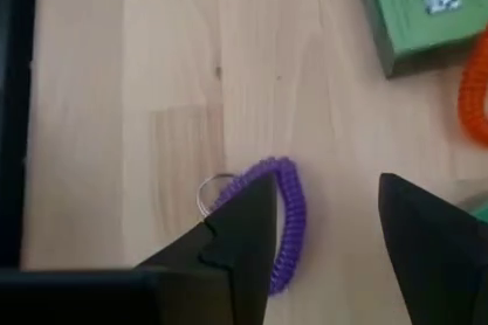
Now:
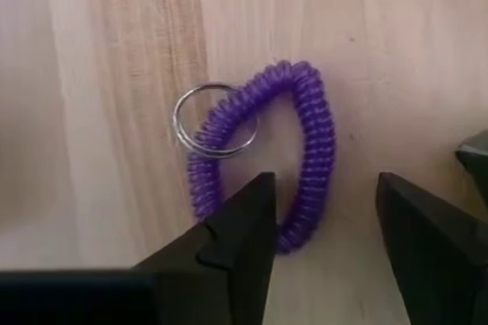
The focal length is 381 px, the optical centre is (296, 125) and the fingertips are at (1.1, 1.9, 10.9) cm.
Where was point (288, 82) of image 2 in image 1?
[274, 170]
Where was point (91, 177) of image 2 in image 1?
[139, 239]
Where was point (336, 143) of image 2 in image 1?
[307, 213]
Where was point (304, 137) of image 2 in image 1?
[286, 209]
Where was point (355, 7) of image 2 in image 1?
[327, 128]
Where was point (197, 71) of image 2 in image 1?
[217, 166]
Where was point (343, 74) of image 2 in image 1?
[318, 170]
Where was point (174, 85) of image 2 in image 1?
[202, 175]
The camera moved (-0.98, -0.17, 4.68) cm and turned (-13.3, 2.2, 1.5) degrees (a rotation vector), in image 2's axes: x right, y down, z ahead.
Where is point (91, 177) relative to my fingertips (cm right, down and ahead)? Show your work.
In image 1: (139, 239)
Lens distortion: small
Without the rotation = (139, 239) rotated by (13.3, -2.2, -1.5) degrees = (130, 153)
Disparity in x = 130 - 91 = 39 px
Pixels from centre = 130 - 296 = -166 px
Depth = (focal length * move right - pixels from centre * move ahead) / disparity = (381 * (-0.98) - (-166) * 4.68) / 39 = (-373.38 - (-776.88)) / 39 = 403.5 / 39 = 10.3 cm
Right of the camera = (x - centre x) * depth / focal length = (91 - 296) * 10.3 / 381 = -5.5 cm
Down from the camera = (y - centre y) * depth / focal length = (177 - 125) * 10.3 / 381 = 1.4 cm
Offset = (right, down, depth) - fingertips = (-5.5, 1.4, 10.3) - (1.1, 1.9, 10.9) = (-6.6, -0.5, -0.6) cm
Between the fingers? no
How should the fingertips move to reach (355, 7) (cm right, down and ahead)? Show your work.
In image 1: (327, 128)
Lens distortion: small
Without the rotation = (327, 128) rotated by (13.3, -2.2, -1.5) degrees = (312, 38)
Disparity in x = 312 - 355 = -43 px
Pixels from centre = 312 - 296 = 16 px
Depth = (focal length * move right - pixels from centre * move ahead) / disparity = (381 * (-0.98) - 16 * 4.68) / (-43) = (-373.38 - 74.88) / (-43) = -448.26 / (-43) = 10.4 cm
Right of the camera = (x - centre x) * depth / focal length = (355 - 296) * 10.4 / 381 = 1.6 cm
Down from the camera = (y - centre y) * depth / focal length = (7 - 125) * 10.4 / 381 = -3.2 cm
Offset = (right, down, depth) - fingertips = (1.6, -3.2, 10.4) - (1.1, 1.9, 10.9) = (0.5, -5.1, -0.5) cm
Between the fingers? no
